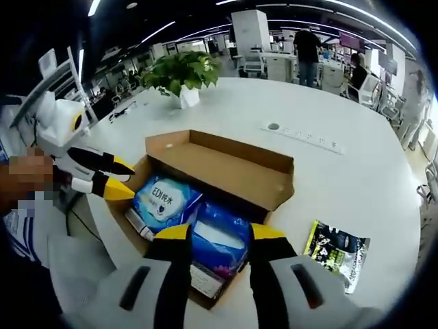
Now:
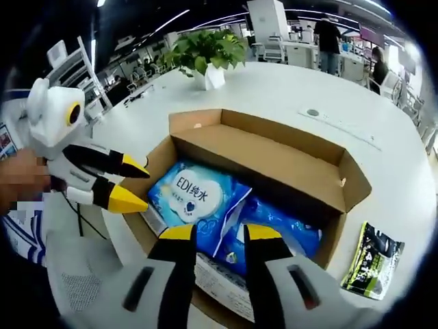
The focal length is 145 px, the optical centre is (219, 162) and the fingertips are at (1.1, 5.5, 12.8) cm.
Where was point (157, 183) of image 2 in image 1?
[137, 192]
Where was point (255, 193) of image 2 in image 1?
[206, 197]
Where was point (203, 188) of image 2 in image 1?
[170, 195]
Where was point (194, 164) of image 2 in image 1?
[165, 176]
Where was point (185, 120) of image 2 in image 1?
[158, 142]
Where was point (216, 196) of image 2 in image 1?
[179, 200]
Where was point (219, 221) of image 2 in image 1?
[180, 218]
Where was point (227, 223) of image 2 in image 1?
[187, 220]
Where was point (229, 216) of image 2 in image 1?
[188, 215]
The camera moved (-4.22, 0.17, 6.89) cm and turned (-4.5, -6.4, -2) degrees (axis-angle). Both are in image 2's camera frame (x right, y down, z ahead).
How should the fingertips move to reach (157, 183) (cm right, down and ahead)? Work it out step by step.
Match in image 1: (137, 192)
Lens distortion: too large to triangulate
Depth by eye ≈ 25.8 cm
Right of the camera ≈ -12.0 cm
Down from the camera ≈ 4.1 cm
From the fingertips = (right, down, depth) - fingertips = (-12.0, 4.1, 25.8) - (1.1, 5.5, 12.8) = (-13.1, -1.4, 13.0) cm
Is that point where the fingertips would close? no
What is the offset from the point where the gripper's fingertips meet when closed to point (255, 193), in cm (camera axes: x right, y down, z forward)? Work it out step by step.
Match in image 1: (206, 197)
Lens distortion: small
Corrected for the turn = (206, 197) rotated by (4.5, 6.4, 2) degrees = (221, 185)
Disparity in x = 221 - 255 = -34 px
Pixels from centre = 221 - 219 = 2 px
Depth = (focal length × move right - pixels from centre × move ahead) / disparity = (145 × (-4.22) - 2 × 6.89) / (-34) = (-611.9 - 13.78) / (-34) = -625.68 / (-34) = 18.4 cm
Right of the camera ≈ 4.8 cm
Down from the camera ≈ 4.2 cm
From the fingertips = (right, down, depth) - fingertips = (4.8, 4.2, 18.4) - (1.1, 5.5, 12.8) = (3.7, -1.3, 5.6) cm
Is that point where the fingertips would close? no
